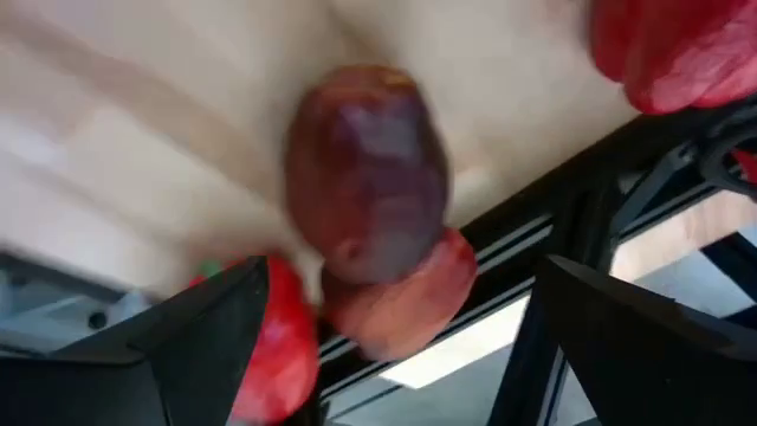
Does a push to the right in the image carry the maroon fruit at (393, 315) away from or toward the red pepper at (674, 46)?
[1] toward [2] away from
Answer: 1
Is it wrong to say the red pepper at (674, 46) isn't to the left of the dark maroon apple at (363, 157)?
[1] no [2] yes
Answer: 1
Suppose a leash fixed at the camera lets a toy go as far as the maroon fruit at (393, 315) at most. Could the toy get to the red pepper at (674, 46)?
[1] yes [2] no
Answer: 1
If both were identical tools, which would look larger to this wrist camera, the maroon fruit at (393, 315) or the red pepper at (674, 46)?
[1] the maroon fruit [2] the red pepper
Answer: 2
